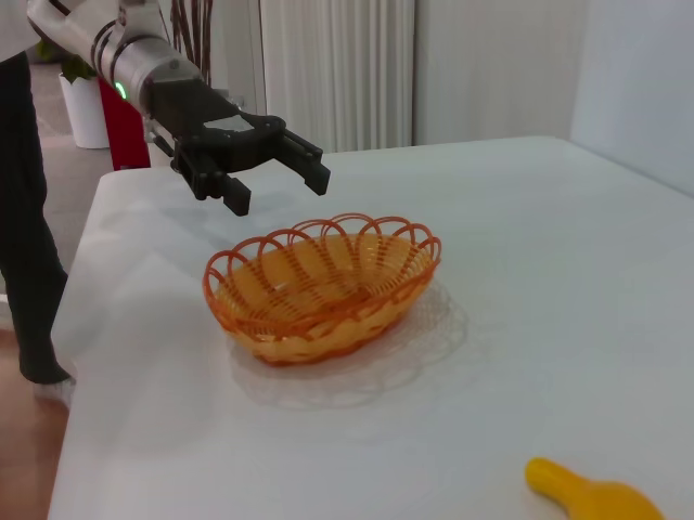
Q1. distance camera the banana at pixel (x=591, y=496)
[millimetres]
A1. ~277 mm

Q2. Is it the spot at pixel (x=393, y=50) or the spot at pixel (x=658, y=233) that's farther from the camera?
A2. the spot at pixel (x=393, y=50)

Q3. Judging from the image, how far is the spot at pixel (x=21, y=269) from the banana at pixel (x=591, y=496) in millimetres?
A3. ~1352 mm

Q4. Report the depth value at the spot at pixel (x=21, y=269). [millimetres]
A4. ~1373 mm

